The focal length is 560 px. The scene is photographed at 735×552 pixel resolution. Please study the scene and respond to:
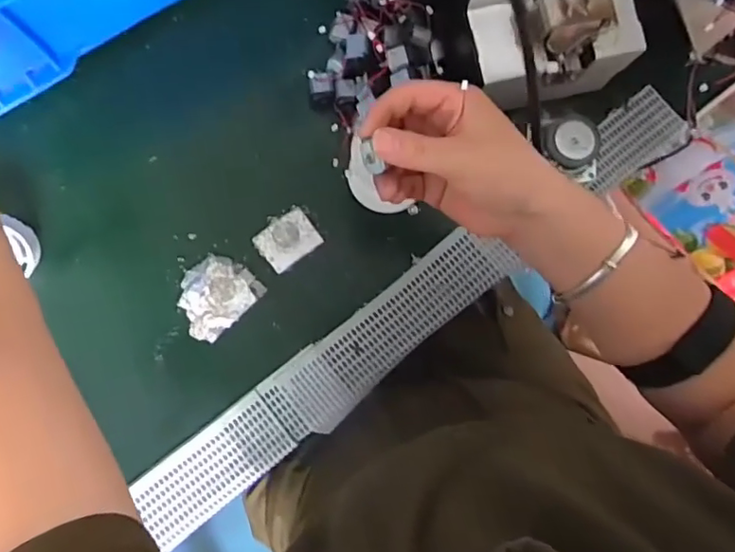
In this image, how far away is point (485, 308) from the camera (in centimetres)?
61.1

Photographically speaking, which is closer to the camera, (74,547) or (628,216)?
(74,547)

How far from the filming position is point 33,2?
39.2cm

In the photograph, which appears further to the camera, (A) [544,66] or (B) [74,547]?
(A) [544,66]

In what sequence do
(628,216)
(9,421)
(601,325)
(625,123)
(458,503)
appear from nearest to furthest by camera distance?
(9,421) < (458,503) < (601,325) < (625,123) < (628,216)

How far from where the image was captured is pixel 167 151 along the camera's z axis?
454 mm

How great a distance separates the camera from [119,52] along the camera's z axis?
46.1 cm

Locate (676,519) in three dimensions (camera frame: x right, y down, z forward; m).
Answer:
(0.138, 0.108, 0.255)

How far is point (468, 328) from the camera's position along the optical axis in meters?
0.600

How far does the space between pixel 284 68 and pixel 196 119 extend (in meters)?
0.084

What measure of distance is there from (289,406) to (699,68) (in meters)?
0.438

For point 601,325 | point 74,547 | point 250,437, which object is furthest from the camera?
point 250,437

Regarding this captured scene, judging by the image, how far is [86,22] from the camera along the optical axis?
16.57 inches

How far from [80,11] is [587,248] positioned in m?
0.396

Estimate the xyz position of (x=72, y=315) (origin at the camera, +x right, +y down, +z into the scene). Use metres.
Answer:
(-0.234, 0.031, 0.438)

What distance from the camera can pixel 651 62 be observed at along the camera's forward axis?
48.0 centimetres

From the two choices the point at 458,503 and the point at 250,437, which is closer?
the point at 458,503

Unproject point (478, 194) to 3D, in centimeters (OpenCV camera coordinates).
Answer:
(6.2, -4.5, 31.6)

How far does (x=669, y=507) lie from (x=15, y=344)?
1.018 ft

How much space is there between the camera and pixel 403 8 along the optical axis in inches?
17.66

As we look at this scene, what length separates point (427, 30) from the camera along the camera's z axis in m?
0.439

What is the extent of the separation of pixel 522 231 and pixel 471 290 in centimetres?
12.9

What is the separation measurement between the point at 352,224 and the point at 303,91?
11.6 cm
